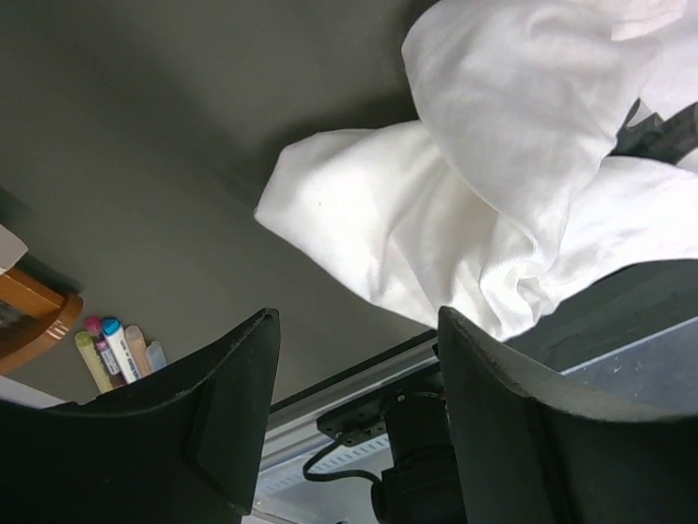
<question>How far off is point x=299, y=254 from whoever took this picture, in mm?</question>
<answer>Point x=299, y=254 lies at roughly 296 mm from the camera.</answer>
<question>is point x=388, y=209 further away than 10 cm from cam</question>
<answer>yes</answer>
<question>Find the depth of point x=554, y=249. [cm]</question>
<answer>From where the picture was taken, point x=554, y=249 is about 18.6 cm away.</answer>
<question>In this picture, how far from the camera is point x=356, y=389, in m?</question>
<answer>Seen from the camera, point x=356, y=389 lies at a depth of 0.425 m.</answer>
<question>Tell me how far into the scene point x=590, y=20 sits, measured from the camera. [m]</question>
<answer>The estimated depth of point x=590, y=20 from the camera is 0.197 m.</answer>
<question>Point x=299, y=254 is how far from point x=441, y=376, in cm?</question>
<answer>The distance of point x=441, y=376 from point x=299, y=254 is about 20.8 cm.</answer>
